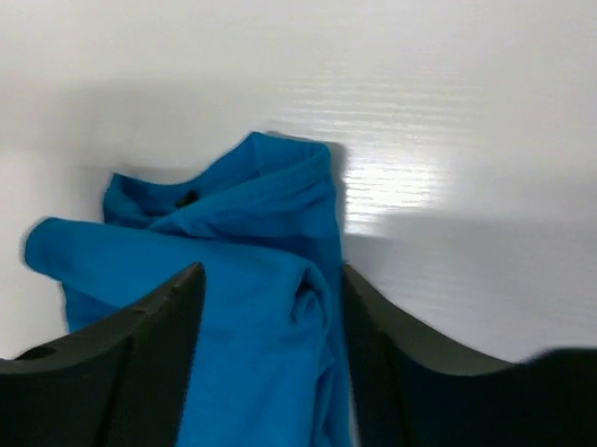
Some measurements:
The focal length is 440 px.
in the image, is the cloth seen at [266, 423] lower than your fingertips yes
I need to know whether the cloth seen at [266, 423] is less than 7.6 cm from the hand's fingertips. no
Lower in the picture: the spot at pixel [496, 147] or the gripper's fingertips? the gripper's fingertips
